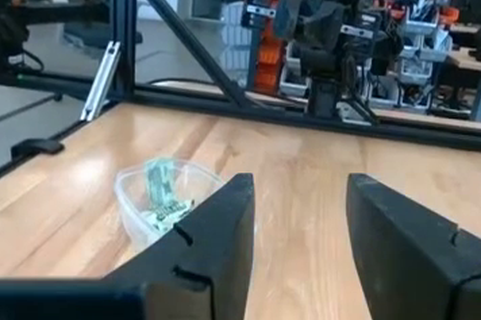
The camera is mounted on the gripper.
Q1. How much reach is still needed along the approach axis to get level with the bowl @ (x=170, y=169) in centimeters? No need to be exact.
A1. 31

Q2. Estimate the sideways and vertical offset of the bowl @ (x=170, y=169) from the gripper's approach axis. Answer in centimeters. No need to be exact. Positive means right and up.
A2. [-10, -16]

